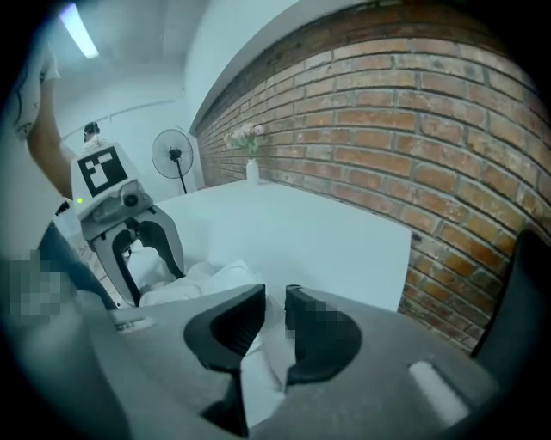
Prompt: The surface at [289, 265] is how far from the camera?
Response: The depth is 0.212 m.

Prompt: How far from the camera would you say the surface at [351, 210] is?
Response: Around 0.375 m.

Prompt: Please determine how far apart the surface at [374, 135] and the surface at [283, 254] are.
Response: Roughly 0.400 m.

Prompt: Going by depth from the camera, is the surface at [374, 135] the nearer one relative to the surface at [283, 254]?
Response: Nope.

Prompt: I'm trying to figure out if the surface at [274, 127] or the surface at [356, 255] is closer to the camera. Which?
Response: Looks like the surface at [356, 255].

